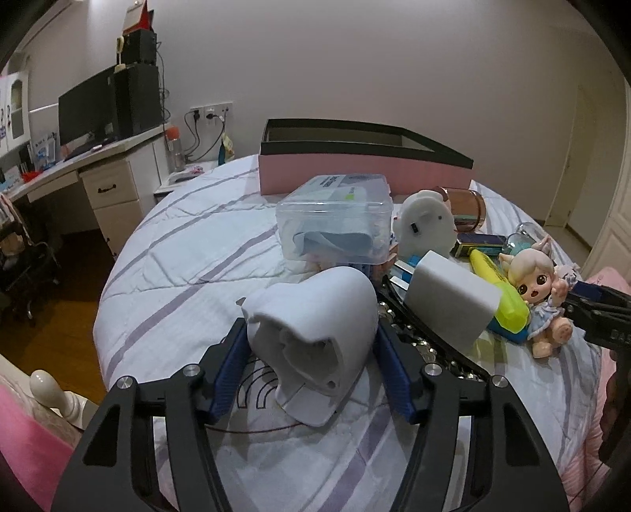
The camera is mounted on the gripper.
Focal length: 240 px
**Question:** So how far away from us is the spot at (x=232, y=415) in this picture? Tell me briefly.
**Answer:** Estimated at 82 millimeters.

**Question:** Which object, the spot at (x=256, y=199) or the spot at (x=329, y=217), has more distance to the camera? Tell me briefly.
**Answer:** I think the spot at (x=256, y=199).

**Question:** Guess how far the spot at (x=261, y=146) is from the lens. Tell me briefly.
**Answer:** Around 223 millimeters.

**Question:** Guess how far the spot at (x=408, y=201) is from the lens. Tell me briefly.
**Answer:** Roughly 166 millimeters.

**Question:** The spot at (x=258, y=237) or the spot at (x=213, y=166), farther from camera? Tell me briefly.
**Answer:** The spot at (x=213, y=166) is the farther one.

